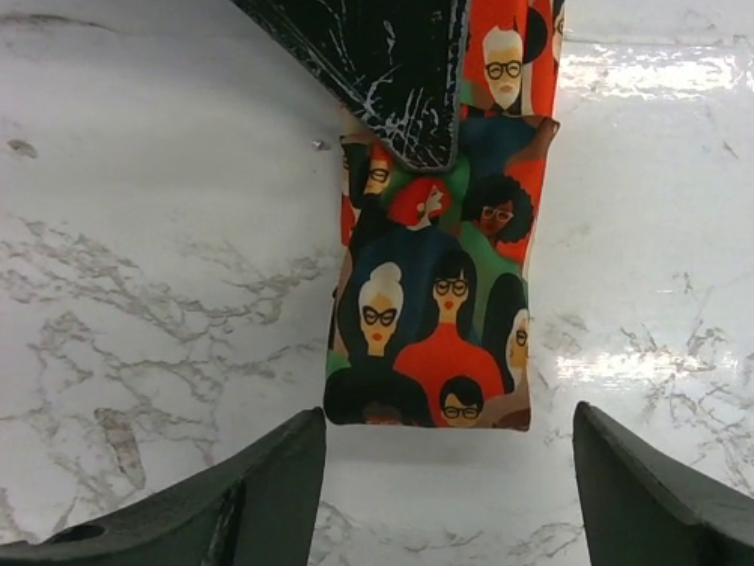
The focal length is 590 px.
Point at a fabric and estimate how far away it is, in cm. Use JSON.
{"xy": [431, 312], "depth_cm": 12.9}
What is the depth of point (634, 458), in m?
0.107
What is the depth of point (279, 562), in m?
0.109
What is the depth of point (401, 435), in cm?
17.7
